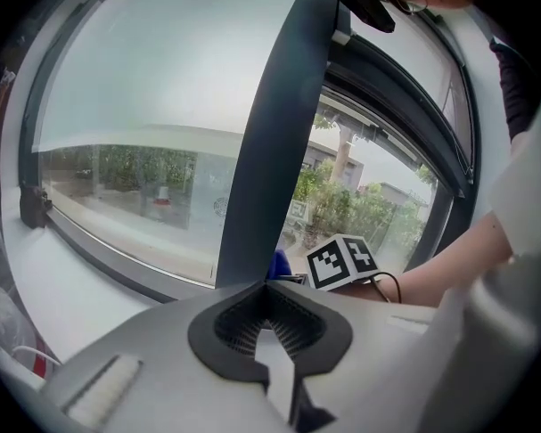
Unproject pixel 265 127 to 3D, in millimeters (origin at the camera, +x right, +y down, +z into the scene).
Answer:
(-6, -106, 143)

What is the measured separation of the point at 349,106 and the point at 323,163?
16.3 centimetres

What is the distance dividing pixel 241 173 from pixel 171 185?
0.854ft

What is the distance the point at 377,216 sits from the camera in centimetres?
41.2

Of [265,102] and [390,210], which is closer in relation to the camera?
[265,102]

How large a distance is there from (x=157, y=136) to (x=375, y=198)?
649 mm

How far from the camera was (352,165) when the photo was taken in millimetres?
342

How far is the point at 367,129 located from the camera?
0.969ft

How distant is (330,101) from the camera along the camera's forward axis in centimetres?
25.5

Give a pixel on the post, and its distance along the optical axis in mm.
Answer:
(274, 142), 148 mm

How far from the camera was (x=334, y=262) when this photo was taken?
6.44 inches

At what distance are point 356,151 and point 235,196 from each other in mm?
367

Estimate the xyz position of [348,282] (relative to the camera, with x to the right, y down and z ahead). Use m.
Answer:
(0.096, 0.081, 0.142)

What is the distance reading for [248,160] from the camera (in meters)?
0.152

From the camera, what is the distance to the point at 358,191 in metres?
0.373

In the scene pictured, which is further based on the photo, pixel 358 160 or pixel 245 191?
pixel 358 160

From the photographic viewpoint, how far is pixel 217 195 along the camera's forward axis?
1.022 feet

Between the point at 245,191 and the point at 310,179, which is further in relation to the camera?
the point at 310,179
